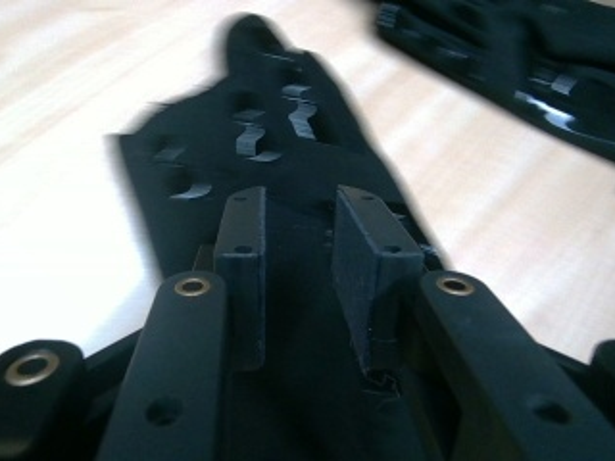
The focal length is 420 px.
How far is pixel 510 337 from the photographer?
6.5 centimetres

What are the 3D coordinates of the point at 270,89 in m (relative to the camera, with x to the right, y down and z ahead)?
(-0.017, -0.062, 0.181)

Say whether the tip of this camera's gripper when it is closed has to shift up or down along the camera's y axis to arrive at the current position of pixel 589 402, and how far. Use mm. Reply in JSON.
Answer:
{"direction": "down", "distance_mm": 19}

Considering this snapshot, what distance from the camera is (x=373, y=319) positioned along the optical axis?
8.7cm

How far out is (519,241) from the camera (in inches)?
6.93

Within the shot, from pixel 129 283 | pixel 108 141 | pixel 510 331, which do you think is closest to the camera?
pixel 510 331

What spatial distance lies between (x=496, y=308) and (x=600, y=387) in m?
0.02

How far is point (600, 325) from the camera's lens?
0.546 feet

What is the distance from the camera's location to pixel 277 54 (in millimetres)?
191

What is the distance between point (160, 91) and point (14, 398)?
15.3 centimetres

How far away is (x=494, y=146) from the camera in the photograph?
0.20 metres

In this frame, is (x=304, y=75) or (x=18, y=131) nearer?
(x=18, y=131)

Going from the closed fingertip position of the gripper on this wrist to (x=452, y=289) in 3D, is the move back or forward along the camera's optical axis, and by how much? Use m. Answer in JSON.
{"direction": "back", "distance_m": 0.032}

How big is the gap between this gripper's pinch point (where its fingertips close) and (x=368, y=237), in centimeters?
2.5

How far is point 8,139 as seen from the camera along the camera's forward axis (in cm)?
15.4

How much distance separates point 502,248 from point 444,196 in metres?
0.03

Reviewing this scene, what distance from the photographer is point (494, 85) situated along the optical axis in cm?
20.8

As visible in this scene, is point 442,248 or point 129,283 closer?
point 129,283

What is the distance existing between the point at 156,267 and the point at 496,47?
0.638 feet

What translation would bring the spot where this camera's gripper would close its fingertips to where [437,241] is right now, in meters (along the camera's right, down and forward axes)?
(0.050, 0.002, 0.057)

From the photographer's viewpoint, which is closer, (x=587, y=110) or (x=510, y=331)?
(x=510, y=331)

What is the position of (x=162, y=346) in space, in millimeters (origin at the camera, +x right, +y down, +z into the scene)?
(-21, 17, 60)

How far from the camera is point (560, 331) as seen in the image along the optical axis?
0.16 meters

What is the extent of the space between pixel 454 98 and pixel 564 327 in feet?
0.36

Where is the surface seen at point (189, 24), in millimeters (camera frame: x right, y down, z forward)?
(-57, -100, 197)

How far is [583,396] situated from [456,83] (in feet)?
0.61

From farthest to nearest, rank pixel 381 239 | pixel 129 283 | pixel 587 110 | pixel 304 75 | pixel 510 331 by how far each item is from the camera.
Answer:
pixel 587 110
pixel 304 75
pixel 129 283
pixel 381 239
pixel 510 331
